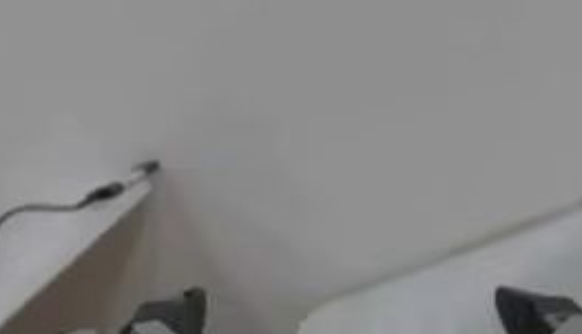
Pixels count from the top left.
i need the depth for the surface at (151, 133)
(1) 0.791 m
(2) 0.478 m
Answer: 1
Where along the depth axis is the surface at (63, 189), counting from the camera?
(1) 1.661 m
(2) 0.827 m
(3) 3.337 m
Answer: 2
how far the surface at (465, 209) from the surface at (109, 51)
(1) 0.226 m
(2) 0.409 m
Answer: 2
depth from camera for the surface at (465, 209)
(1) 0.362 m
(2) 0.754 m
(3) 1.571 m
Answer: 2
How much distance separates the camera from the surface at (456, 109)?
(1) 1.478 m
(2) 0.358 m
(3) 0.728 m
Answer: 3
Give the depth of the surface at (395, 204) relative to the camera.
(1) 1.505 m
(2) 0.765 m
Answer: 2
